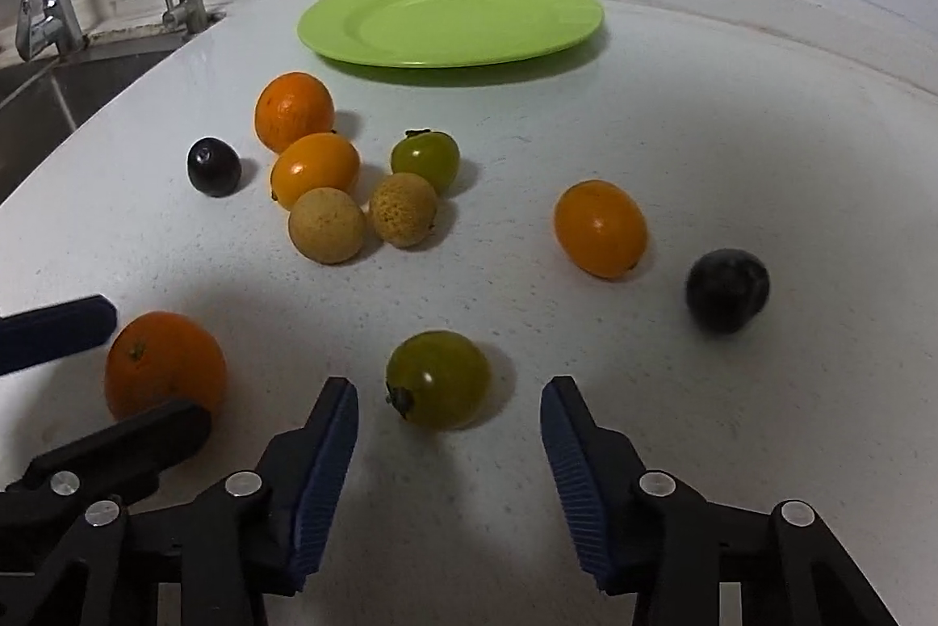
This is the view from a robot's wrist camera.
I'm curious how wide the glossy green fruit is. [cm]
3
